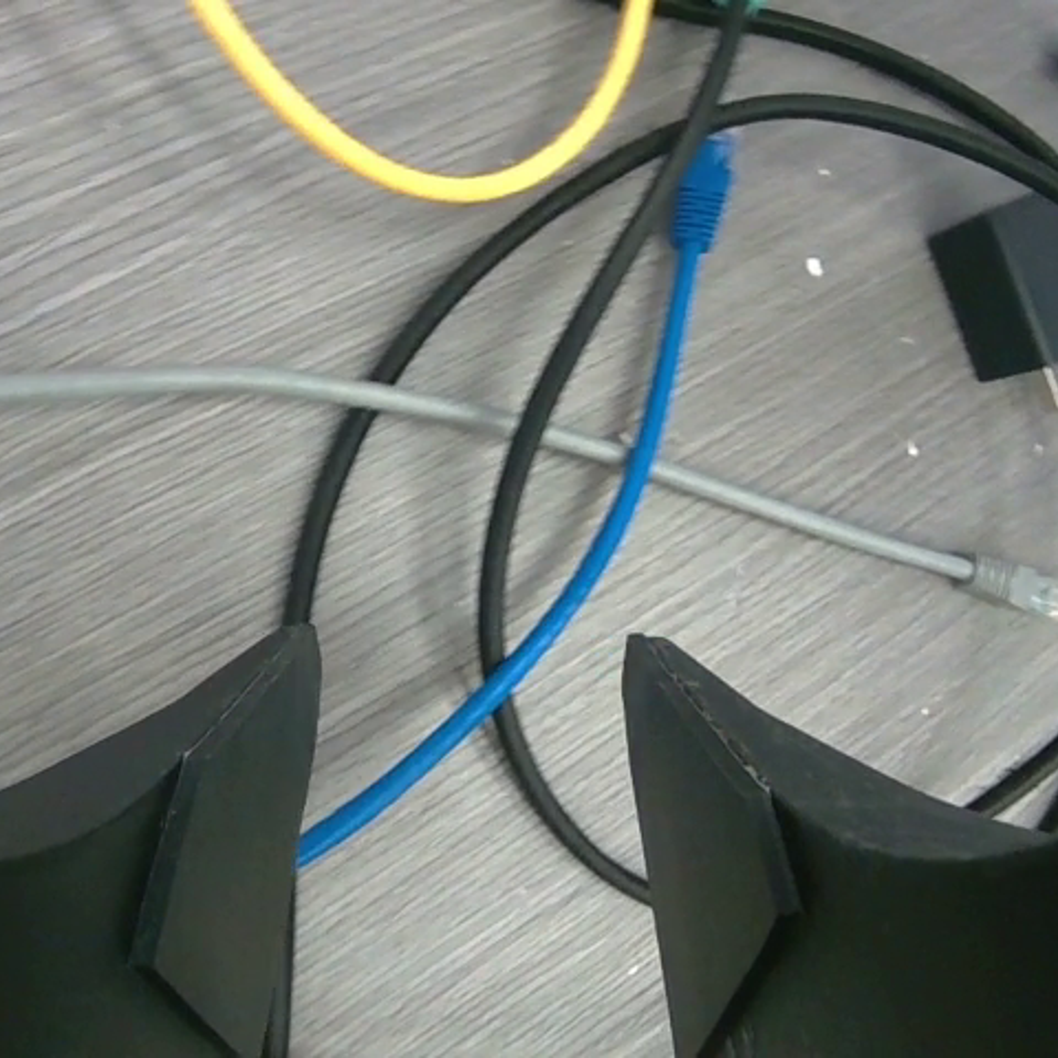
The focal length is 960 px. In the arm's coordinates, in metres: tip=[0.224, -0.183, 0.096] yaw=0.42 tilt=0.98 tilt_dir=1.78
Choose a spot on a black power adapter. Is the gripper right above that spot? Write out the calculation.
Black power adapter: at (1026, 274)
Spot straight below the gripper: (362, 633)
Gap right in the picture ≈ 0.185 m
Gap up in the picture ≈ 0.100 m
Picture right, in the arm's axes = (cos(yaw), sin(yaw)) = (cos(0.42), sin(0.42)) = (0.913, 0.408)
Picture up, in the arm's axes = (-sin(yaw), cos(yaw)) = (-0.408, 0.913)
Move = gap right × picture right + gap up × picture up = 0.185 × (0.913, 0.408) + 0.100 × (-0.408, 0.913) = (0.128, 0.167) m
Goal = tip + move = (0.224, -0.183) + (0.128, 0.167) = (0.352, -0.016) m
Length of the move = √(0.128² + 0.167²) = 0.210 m
Lined up (within 0.02 m)? 0.210 ≥ 0.02, so no
